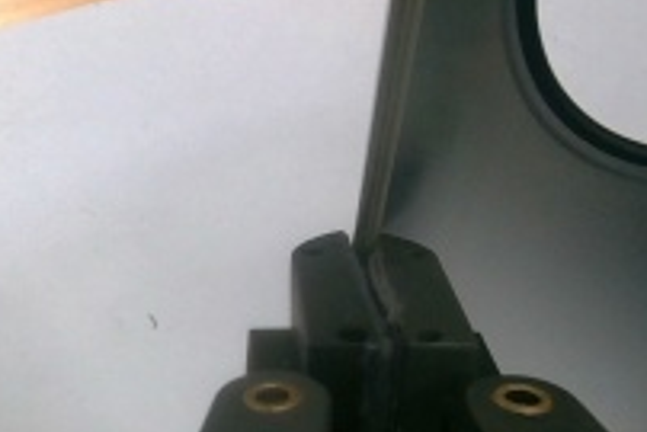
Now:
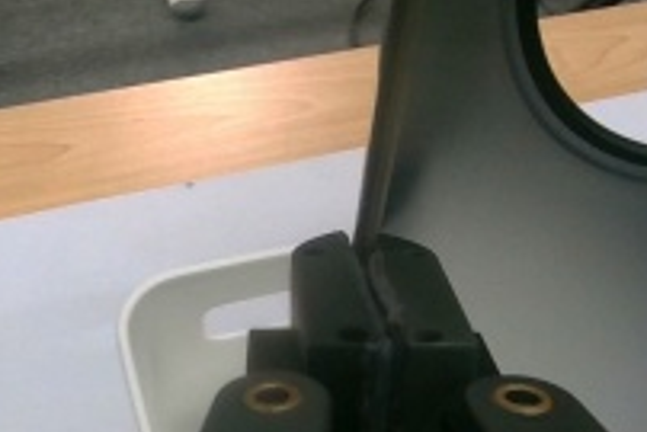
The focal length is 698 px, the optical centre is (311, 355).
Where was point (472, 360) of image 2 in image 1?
on the gripper
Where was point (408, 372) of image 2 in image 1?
on the gripper
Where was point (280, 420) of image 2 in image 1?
on the gripper
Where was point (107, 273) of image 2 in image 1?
out of view
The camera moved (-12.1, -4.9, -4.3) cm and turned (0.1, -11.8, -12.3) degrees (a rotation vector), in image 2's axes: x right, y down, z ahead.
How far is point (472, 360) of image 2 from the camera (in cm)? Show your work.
Match in image 1: it moves with the camera, so can't triangulate
Depth by eye ≈ 8.6 cm
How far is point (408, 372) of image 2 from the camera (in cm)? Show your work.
Match in image 1: it moves with the camera, so can't triangulate
Depth by eye ≈ 8.6 cm
